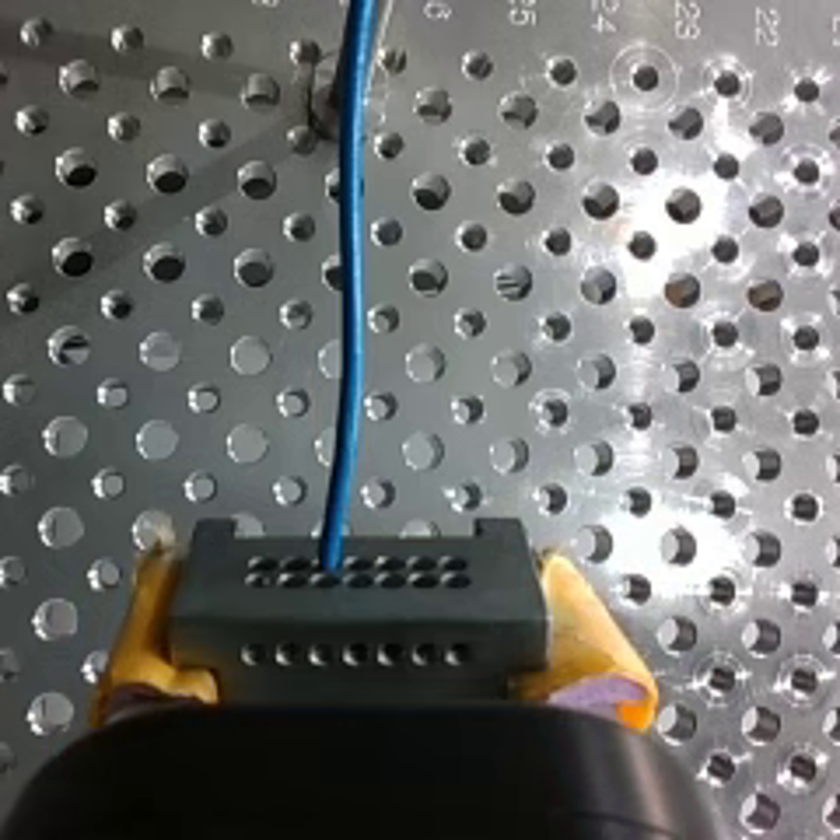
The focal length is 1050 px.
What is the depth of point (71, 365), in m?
0.233
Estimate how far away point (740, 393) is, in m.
0.249
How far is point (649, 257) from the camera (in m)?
0.249
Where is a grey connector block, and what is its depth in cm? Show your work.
Pixel: (414, 628)
Edge pixels: (172, 614), (543, 609)
Span in the image = √((543 − 172)² + (614 − 609)²) = 371 px
Actual span ≈ 4.1 cm
Depth = focal length × actual span / span in the image = 1050 × 4.1 / 371 = 11.6 cm
